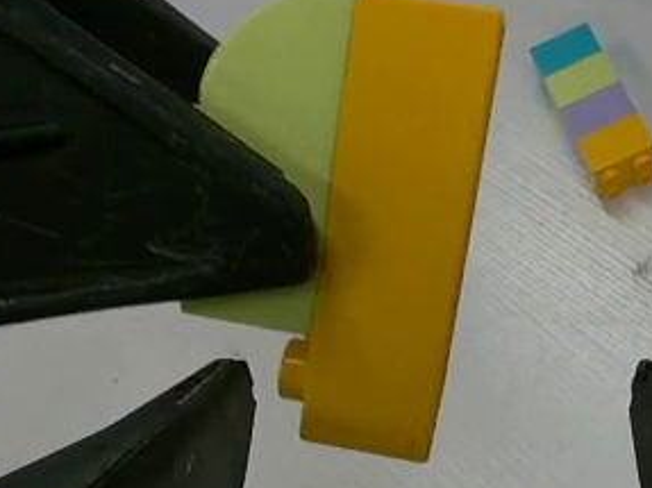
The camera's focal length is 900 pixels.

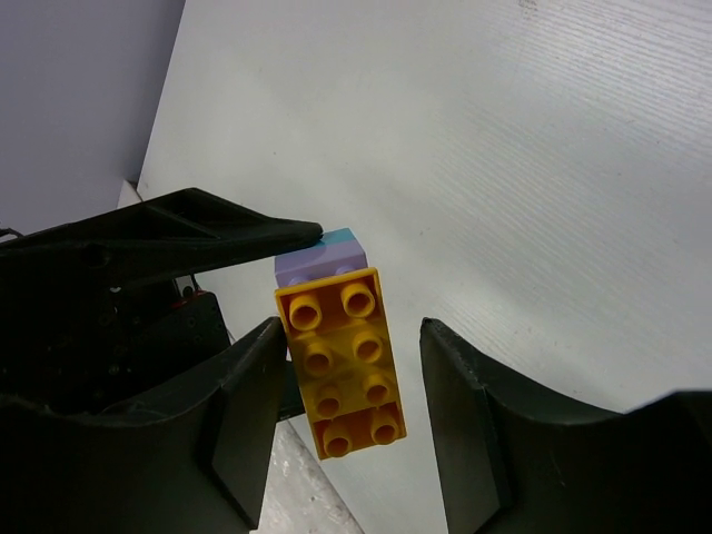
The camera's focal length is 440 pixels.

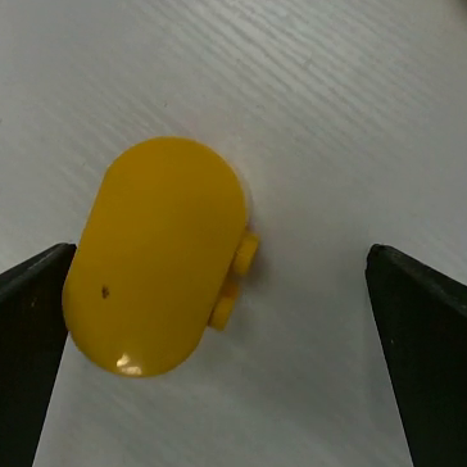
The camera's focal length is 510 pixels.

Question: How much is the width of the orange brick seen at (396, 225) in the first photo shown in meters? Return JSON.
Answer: {"value_m": 0.018}

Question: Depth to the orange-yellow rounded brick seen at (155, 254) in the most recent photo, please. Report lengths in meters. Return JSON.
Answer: {"value_m": 0.126}

